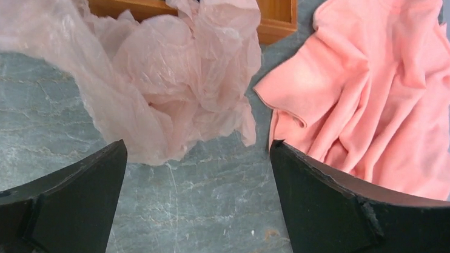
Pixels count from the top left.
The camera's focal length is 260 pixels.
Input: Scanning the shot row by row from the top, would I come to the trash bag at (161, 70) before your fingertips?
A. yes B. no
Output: A
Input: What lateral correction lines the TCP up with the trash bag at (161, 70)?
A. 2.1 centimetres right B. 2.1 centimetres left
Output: B
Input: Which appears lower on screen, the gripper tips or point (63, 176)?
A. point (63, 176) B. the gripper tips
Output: A
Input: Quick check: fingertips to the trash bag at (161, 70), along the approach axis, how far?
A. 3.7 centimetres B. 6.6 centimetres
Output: A
